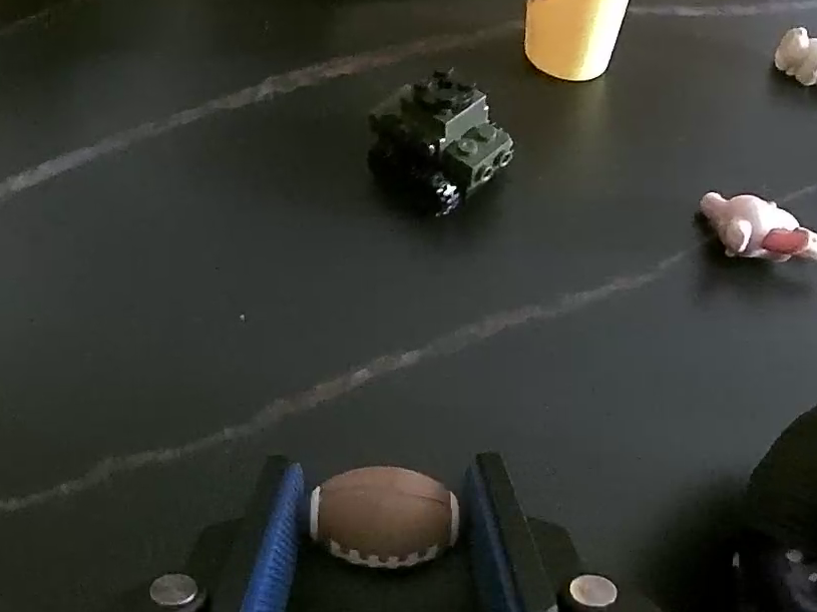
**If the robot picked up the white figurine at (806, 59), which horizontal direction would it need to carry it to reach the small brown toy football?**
left

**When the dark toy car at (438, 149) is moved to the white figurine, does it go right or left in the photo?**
right

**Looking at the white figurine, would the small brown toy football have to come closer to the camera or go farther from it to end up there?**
farther

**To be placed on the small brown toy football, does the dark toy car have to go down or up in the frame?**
down

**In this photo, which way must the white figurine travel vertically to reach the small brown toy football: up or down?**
down

